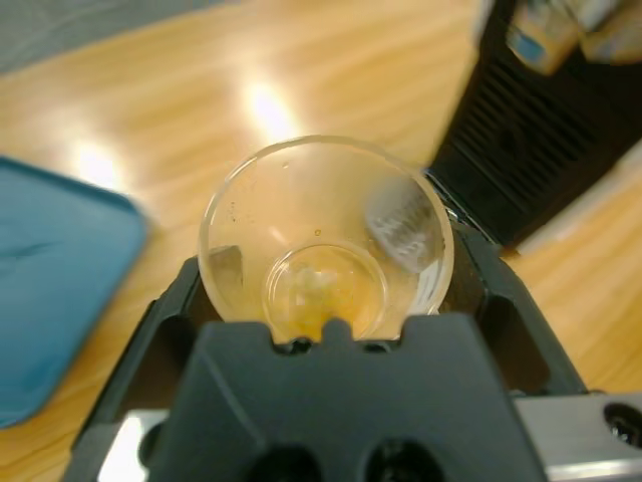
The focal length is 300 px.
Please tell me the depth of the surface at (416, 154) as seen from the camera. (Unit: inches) It's 10.6 inches away.
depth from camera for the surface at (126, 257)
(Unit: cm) It's 21.2 centimeters away.
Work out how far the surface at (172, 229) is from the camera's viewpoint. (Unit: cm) That's 22.8 centimeters.
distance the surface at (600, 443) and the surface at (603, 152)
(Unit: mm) I'd say 139 millimeters.
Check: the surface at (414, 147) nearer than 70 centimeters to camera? yes
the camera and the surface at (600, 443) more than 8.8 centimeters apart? no
